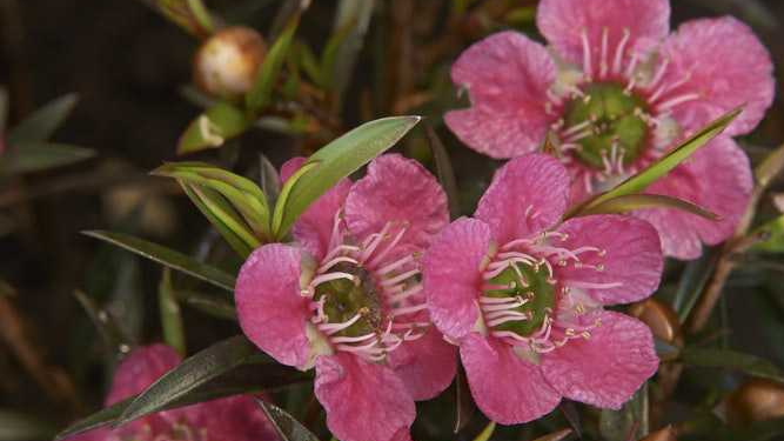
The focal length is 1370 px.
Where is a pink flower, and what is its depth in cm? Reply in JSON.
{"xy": [622, 94], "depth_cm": 8.1}
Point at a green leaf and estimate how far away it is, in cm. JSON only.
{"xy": [662, 164], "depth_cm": 6.8}
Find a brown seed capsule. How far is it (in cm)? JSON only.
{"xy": [758, 402], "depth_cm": 8.0}
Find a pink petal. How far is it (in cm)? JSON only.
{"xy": [603, 11], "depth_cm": 7.9}
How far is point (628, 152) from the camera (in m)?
0.080
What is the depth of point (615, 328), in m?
0.071
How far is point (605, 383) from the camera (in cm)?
7.0
